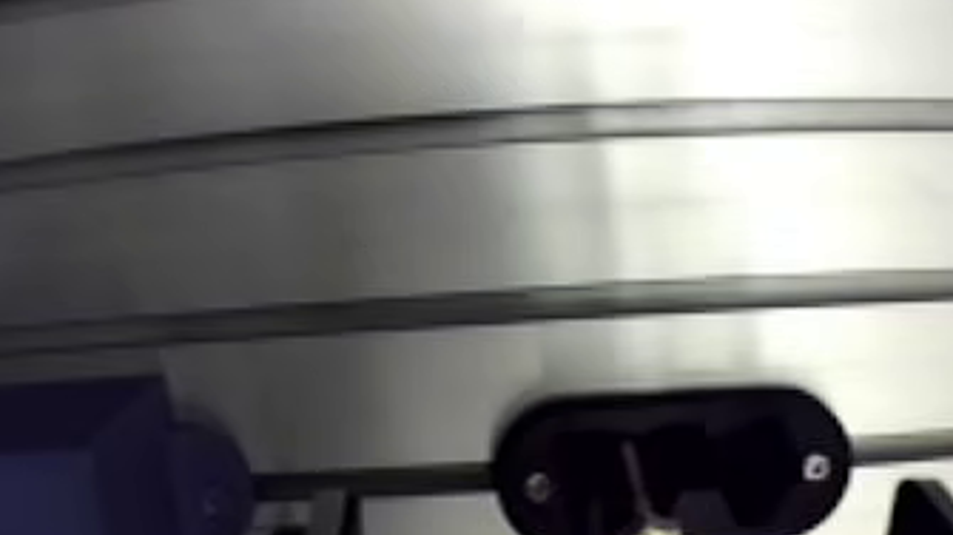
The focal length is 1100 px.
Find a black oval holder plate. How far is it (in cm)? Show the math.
Location: (741, 451)
Edge pixels: (494, 480), (852, 461)
Size in the image = sqrt((852 - 494)^2 + (480 - 461)^2) = 359 px
Actual size: about 10.4 cm
Depth = focal length * actual size / size in the image = 1100 * 10.4 / 359 = 31.9 cm
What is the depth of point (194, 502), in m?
0.316
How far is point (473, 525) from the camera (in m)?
0.322
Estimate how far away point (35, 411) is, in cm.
28.6
